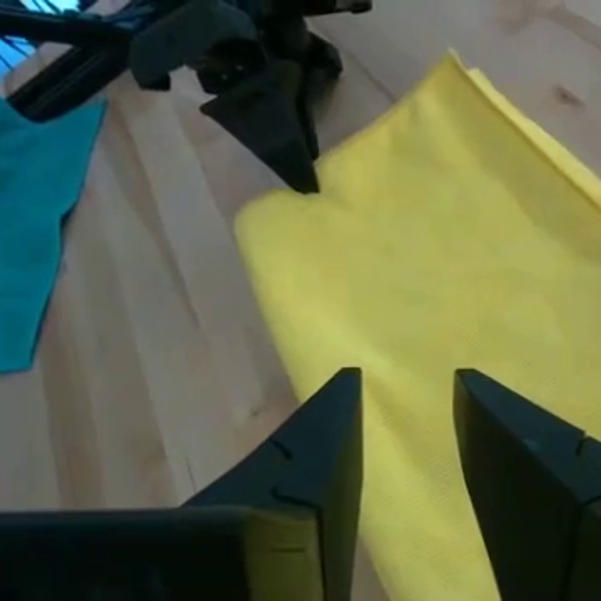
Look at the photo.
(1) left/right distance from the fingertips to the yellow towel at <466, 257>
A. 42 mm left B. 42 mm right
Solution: B
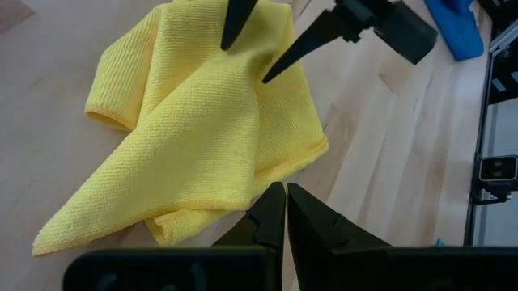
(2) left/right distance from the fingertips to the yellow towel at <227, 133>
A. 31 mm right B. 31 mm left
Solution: B
